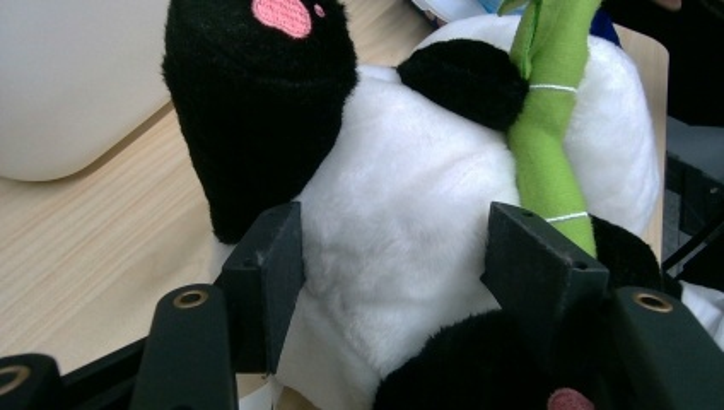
- additional distance the surface at <144, 105> beyond the surface at <29, 322>: 55 millimeters.
- deeper object, the surface at <168, 106> vs the surface at <284, 250>: The surface at <168, 106>.
- range to the surface at <415, 169>: 105 millimeters.
- the surface at <453, 195> distance from viewpoint: 100 millimeters.
- the surface at <306, 388> camera range: 138 millimeters.
- 3D dist the surface at <306, 388> to the surface at <29, 322>: 132 millimeters.
- line length the surface at <168, 106> to the surface at <284, 250>: 211 millimeters.
